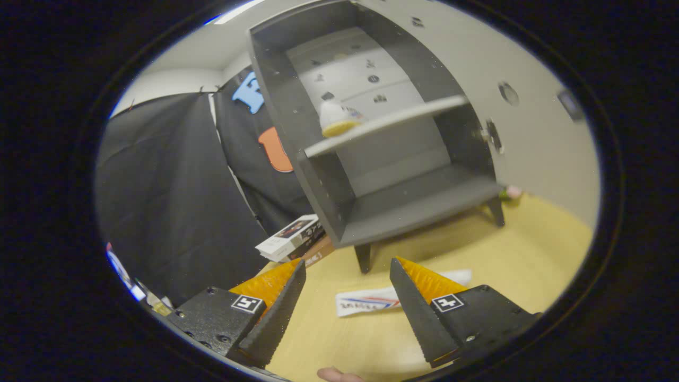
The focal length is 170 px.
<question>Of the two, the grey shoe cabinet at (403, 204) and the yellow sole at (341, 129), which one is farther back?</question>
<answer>grey shoe cabinet</answer>
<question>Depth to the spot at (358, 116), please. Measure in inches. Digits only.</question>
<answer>11.9</answer>
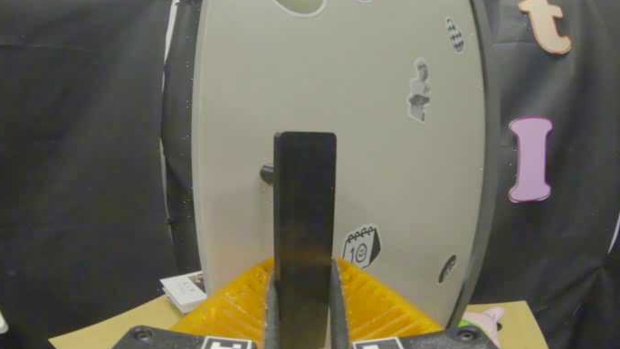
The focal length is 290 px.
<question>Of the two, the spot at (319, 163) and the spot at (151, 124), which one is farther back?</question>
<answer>spot at (151, 124)</answer>
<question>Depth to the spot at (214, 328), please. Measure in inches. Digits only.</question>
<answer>3.5</answer>
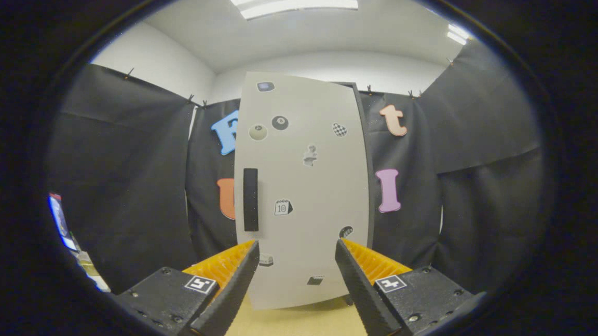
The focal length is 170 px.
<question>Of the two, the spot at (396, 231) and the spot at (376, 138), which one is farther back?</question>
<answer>spot at (376, 138)</answer>
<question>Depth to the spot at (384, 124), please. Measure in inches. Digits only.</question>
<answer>35.1</answer>
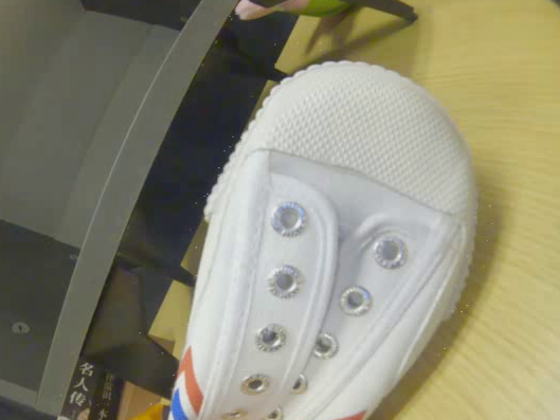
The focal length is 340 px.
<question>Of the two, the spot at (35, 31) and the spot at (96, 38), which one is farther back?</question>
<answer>spot at (96, 38)</answer>
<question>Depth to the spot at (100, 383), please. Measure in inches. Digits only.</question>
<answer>12.3</answer>
